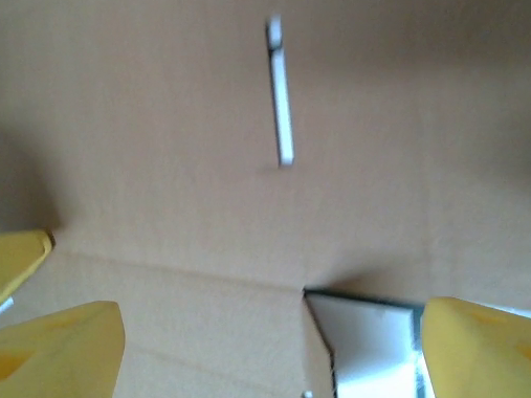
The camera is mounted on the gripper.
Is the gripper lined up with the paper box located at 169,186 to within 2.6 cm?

No.

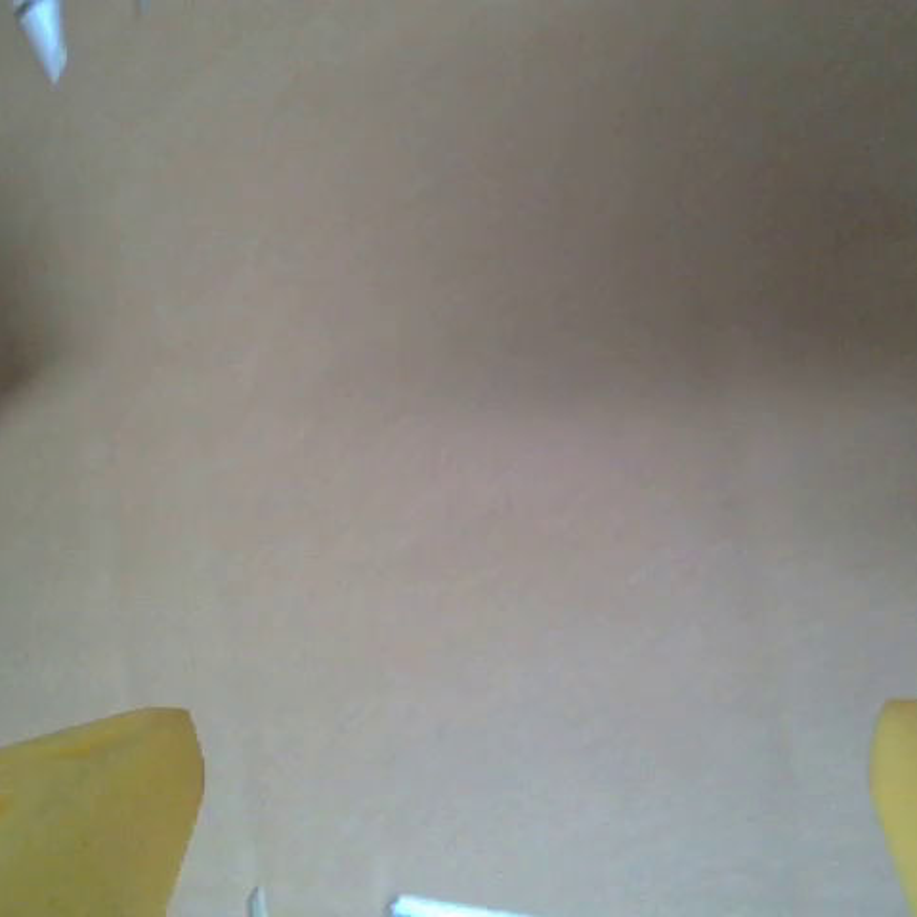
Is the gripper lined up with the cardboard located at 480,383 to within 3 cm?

Yes.

